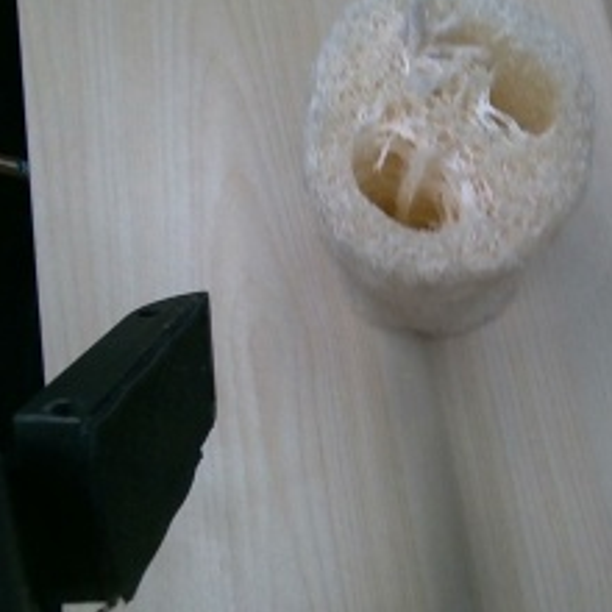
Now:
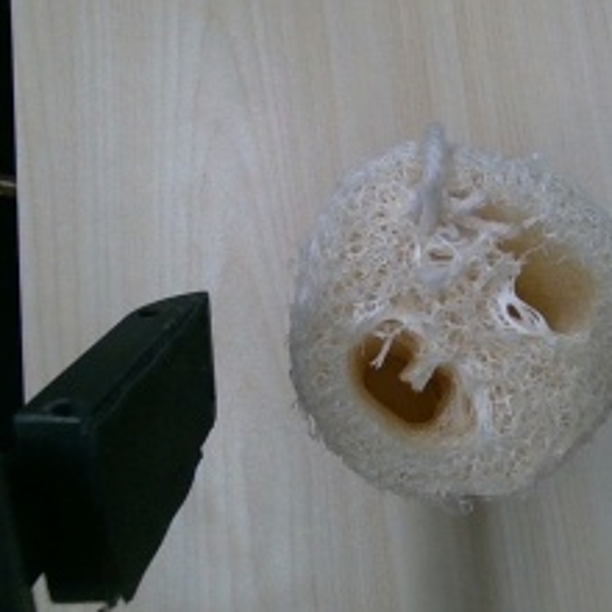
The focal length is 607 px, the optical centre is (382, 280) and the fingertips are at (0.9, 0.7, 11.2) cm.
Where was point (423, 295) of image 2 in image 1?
[413, 101]
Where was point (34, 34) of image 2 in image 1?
out of view
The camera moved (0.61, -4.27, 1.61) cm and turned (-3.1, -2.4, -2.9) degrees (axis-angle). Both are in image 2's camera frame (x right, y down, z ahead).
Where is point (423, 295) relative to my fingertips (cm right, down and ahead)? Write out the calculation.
In image 1: (413, 101)
Lens distortion: small
With the camera's turn undone = (413, 101) rotated by (3.1, 2.4, 2.9) degrees = (449, 67)
Shift in y = 67 − 295 = -228 px
Pixels from centre = 67 − 280 = -213 px
Depth = (focal length × move down − pixels from centre × move ahead) ÷ shift = (607 × (-4.27) − (-213) × 1.61) ÷ (-228) = (-2591.89 − (-342.93)) ÷ (-228) = -2248.96 ÷ (-228) = 9.9 cm
Right of the camera = (x − centre x) × depth ÷ focal length = (423 − 382) × 9.9 ÷ 607 = 0.7 cm
Down from the camera = (y − centre y) × depth ÷ focal length = (295 − 280) × 9.9 ÷ 607 = 0.2 cm
Offset = (right, down, depth) − fingertips = (0.7, 0.2, 9.9) − (0.9, 0.7, 11.2) = (-0.2, -0.5, -1.3) cm
Is that point where the fingertips would close? yes
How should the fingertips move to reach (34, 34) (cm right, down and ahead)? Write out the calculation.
In image 1: out of view, so can't triangulate
Depth by eye ≈ 20.4 cm
Right of the camera ≈ -11.8 cm
Down from the camera ≈ -8.4 cm
Offset = (right, down, depth) − fingertips = (-11.8, -8.4, 20.4) − (0.9, 0.7, 11.2) = (-12.7, -9.1, 9.2) cm
Is that point where the fingertips would close? no
